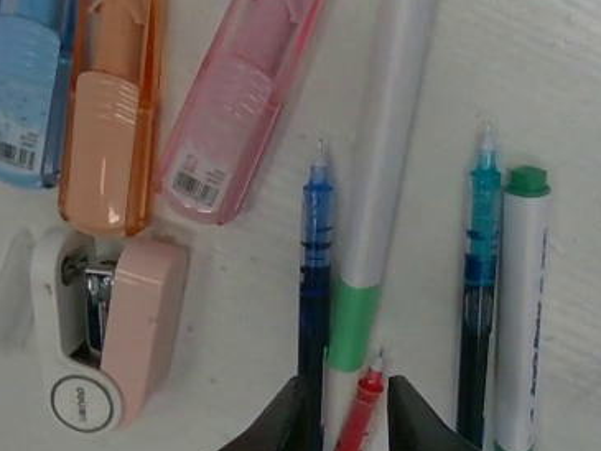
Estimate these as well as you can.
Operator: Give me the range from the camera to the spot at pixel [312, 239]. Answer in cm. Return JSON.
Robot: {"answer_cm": 19.8}
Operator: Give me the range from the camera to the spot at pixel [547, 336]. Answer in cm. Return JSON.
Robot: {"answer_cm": 19.9}
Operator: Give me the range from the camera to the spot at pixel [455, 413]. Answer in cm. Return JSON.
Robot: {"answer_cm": 21.2}
